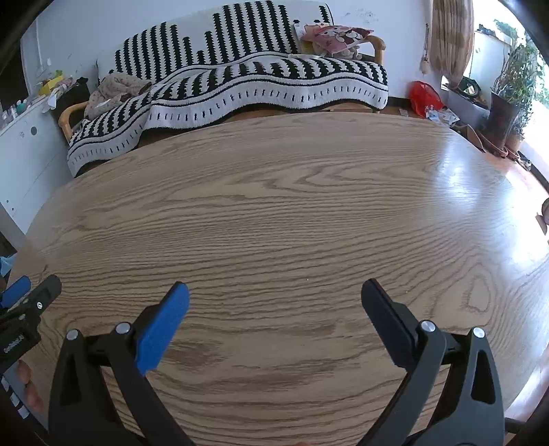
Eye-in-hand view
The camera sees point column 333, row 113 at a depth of 14.3 in.
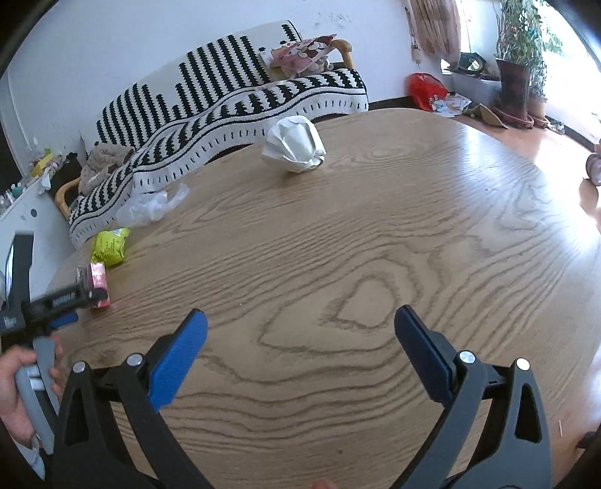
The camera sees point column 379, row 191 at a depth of 8.6 in.
